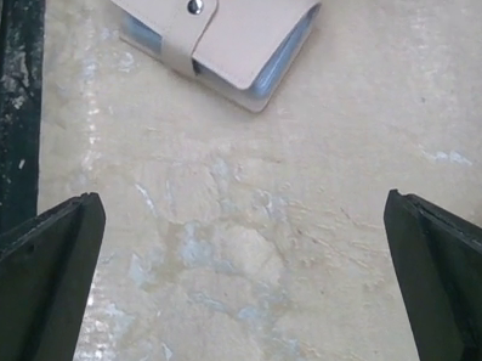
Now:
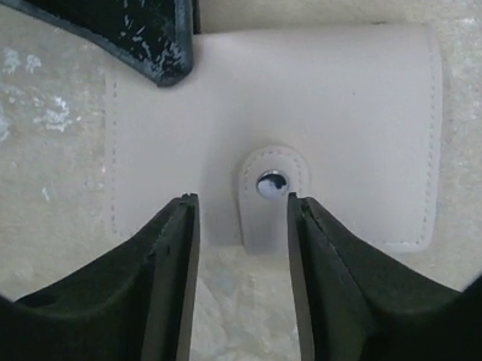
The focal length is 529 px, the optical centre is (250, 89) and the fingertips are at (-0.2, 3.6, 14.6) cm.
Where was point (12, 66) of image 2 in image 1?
[104, 36]
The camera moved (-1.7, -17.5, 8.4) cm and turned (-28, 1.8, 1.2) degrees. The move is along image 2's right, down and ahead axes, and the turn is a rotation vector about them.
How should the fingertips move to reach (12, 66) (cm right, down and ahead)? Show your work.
In image 1: (104, 36)
Lens distortion: small
With the camera's turn undone = (104, 36) rotated by (28, -1.8, -1.2) degrees = (51, -262)
Disparity in y = -262 − 66 = -328 px
Pixels from centre = -262 − 89 = -351 px
Depth = (focal length × move down − pixels from centre × move ahead) ÷ disparity = (529 × (-17.5) − (-351) × 8.4) ÷ (-328) = (-9257.5 − (-2948.4)) ÷ (-328) = -6309.1 ÷ (-328) = 19.2 cm
Right of the camera = (x − centre x) × depth ÷ focal length = (12 − 250) × 19.2 ÷ 529 = -8.6 cm
Down from the camera = (y − centre y) × depth ÷ focal length = (66 − 89) × 19.2 ÷ 529 = -0.8 cm
From the fingertips = (right, down, depth) − fingertips = (-8.6, -0.8, 19.2) − (-0.2, 3.6, 14.6) = (-8.4, -4.4, 4.6) cm
Between the fingers? no
